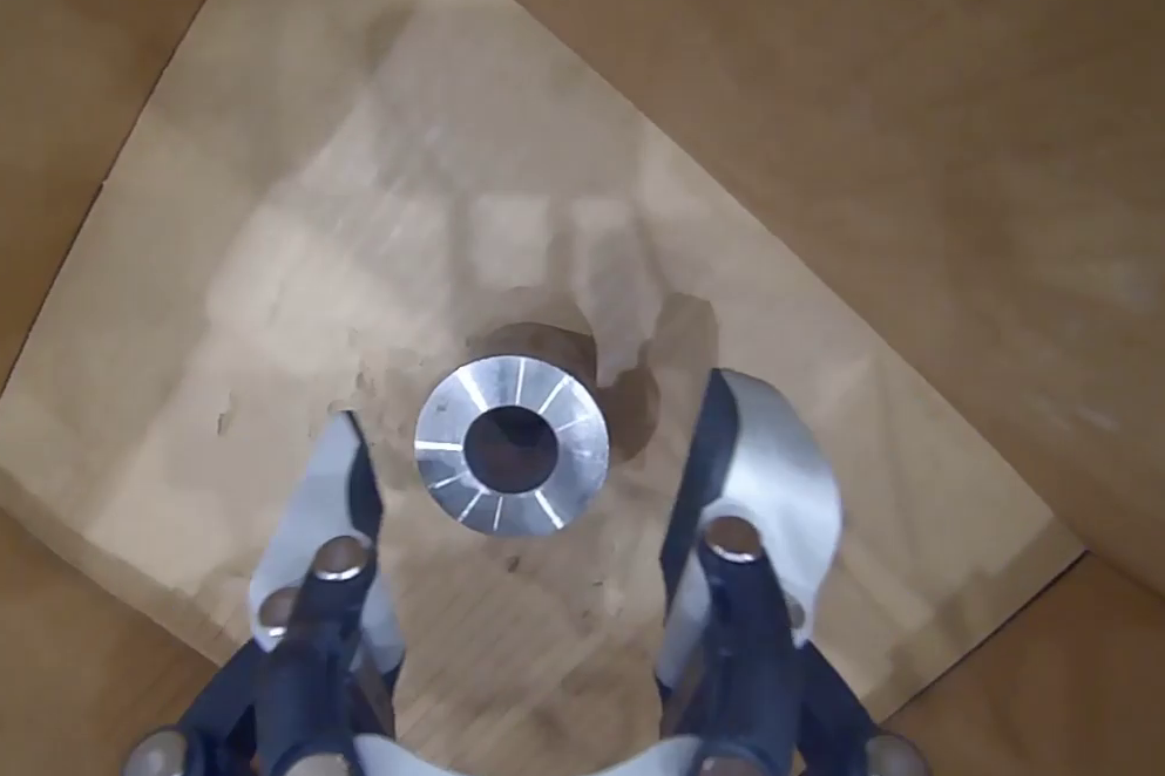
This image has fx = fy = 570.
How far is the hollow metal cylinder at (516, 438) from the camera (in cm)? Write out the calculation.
True span ~ 3.8 cm
Endpoints: (417, 460), (605, 419)
Apparent span = sqrt((605 - 417)**2 + (460 - 419)**2) = 192 px
Distance from the camera = focal length * true span / apparent span = 570 * 3.8 / 192 = 11.3 cm
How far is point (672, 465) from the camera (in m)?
0.163
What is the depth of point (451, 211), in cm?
14.9
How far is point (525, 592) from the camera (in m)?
0.174
